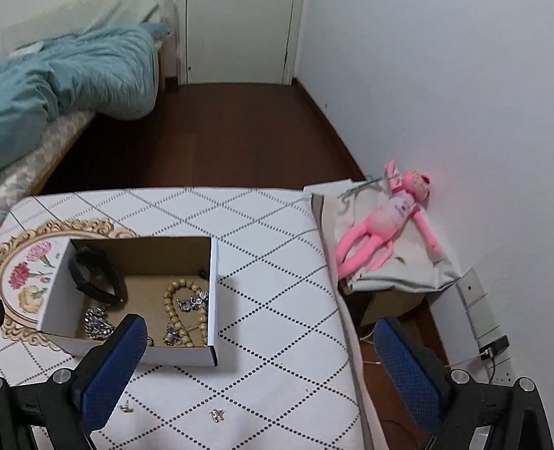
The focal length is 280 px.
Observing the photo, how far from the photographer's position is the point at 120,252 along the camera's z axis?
0.28 metres

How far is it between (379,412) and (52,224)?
87.0 cm

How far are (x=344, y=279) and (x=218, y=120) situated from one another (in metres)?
1.27

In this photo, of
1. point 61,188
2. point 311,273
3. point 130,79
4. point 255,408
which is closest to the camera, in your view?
point 255,408

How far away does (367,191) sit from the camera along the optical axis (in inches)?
33.56

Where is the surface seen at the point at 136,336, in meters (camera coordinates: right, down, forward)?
(-0.052, 0.042, 0.088)

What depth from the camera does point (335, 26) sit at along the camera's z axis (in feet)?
3.99

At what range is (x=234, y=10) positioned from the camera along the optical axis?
1567mm

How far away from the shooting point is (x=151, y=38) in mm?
1213

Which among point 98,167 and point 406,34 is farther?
point 98,167

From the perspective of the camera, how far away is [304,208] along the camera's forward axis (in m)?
0.43

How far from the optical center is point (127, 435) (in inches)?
7.17

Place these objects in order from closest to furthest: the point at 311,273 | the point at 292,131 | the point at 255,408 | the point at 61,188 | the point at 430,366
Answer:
the point at 430,366
the point at 255,408
the point at 311,273
the point at 61,188
the point at 292,131

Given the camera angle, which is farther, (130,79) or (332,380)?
(130,79)

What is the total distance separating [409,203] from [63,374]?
2.680 feet

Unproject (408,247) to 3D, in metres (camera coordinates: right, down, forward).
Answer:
(0.385, 0.061, 0.740)

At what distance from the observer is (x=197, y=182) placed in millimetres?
1134

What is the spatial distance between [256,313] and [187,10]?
2147mm

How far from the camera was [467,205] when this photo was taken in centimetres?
59.3

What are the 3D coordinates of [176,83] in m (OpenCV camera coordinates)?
(-0.790, -1.165, 1.931)

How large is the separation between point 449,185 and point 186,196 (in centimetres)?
67.0

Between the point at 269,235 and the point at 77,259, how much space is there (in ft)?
0.82

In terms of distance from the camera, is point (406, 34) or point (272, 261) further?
point (406, 34)
